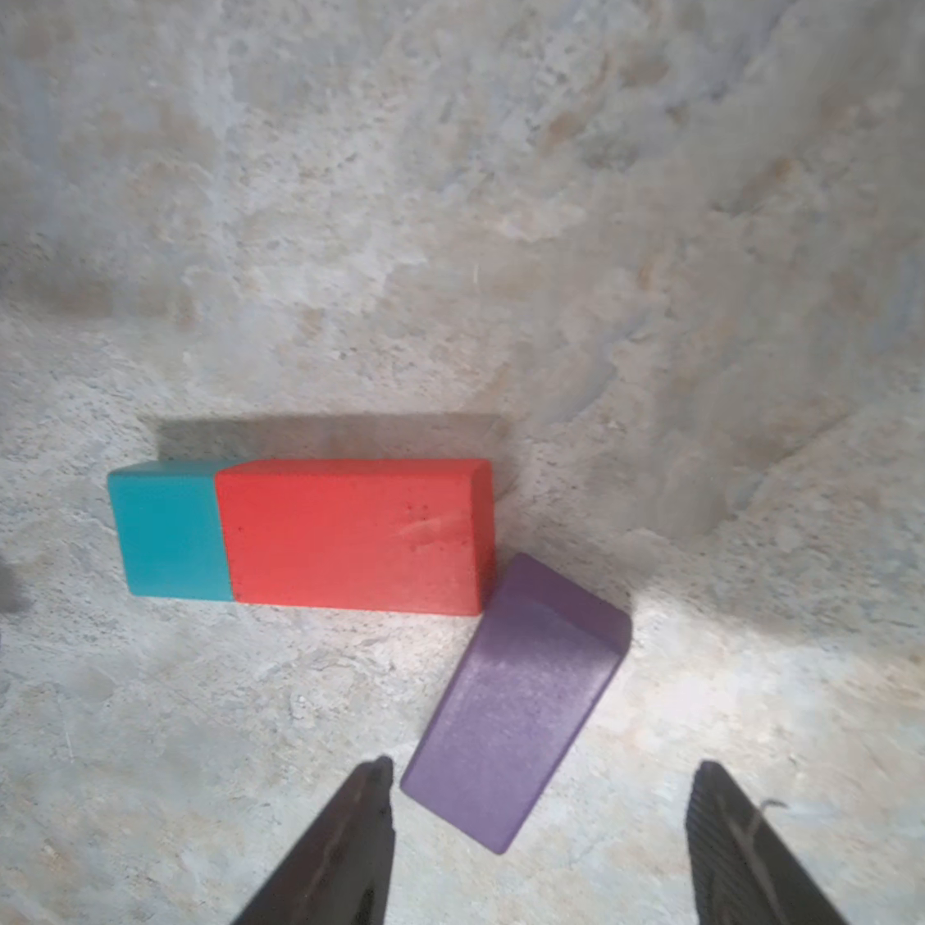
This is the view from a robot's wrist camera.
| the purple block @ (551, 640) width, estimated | 29 mm |
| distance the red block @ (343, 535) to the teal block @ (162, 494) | 46 mm |
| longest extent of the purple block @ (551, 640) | 61 mm |
